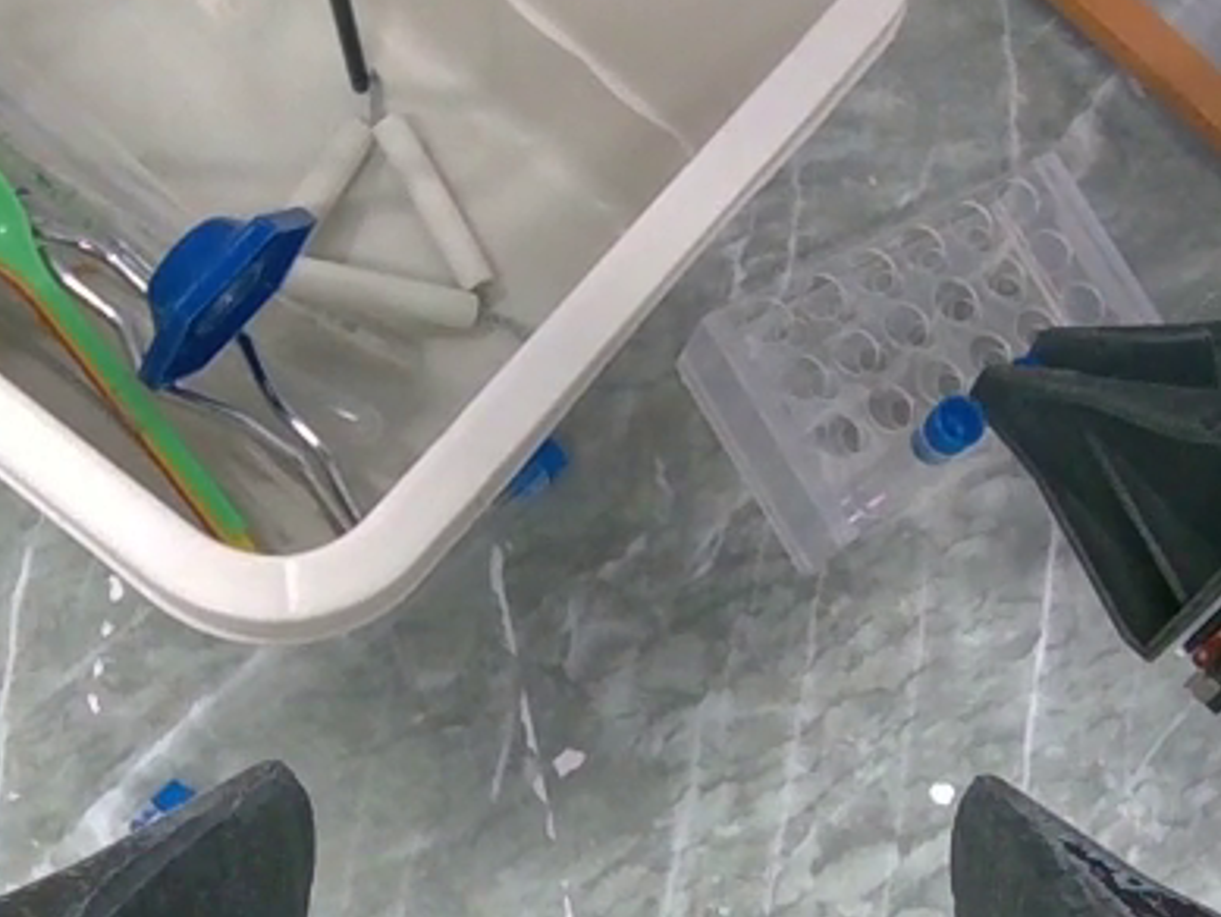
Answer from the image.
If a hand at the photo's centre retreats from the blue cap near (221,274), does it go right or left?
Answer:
right
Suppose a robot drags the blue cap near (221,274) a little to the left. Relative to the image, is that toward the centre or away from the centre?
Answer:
away from the centre
